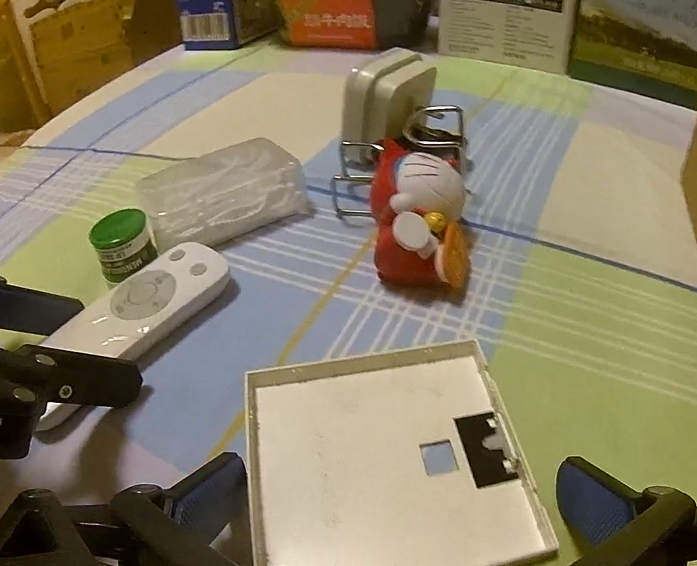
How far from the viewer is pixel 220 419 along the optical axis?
17.3cm

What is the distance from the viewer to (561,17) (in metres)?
0.391

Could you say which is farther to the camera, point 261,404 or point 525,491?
point 261,404

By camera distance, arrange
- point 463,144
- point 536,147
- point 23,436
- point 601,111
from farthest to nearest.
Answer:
point 601,111 → point 536,147 → point 463,144 → point 23,436

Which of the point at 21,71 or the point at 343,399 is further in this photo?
the point at 21,71

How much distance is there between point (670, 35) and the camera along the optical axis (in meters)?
0.348

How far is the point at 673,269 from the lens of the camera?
0.713 feet

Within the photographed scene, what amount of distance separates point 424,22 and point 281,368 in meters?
0.438

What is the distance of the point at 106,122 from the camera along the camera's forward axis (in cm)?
41.7

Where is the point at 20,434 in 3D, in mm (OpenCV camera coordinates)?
(-92, 38, 111)

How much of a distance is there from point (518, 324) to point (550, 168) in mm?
142

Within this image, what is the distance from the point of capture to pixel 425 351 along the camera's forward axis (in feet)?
0.599

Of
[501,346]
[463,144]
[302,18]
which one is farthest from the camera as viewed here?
[302,18]

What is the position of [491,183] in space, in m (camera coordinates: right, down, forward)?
(0.082, -0.059, 0.279)

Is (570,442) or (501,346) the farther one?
(501,346)

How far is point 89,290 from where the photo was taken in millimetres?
235

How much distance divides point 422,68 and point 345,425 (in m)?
0.213

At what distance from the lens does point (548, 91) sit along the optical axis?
38.9 centimetres

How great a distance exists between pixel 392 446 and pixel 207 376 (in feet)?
0.258

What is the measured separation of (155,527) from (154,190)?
0.222 meters

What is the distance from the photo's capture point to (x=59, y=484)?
0.153 m

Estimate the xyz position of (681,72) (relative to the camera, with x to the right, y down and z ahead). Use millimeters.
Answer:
(306, -214, 364)

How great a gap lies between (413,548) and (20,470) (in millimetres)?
155
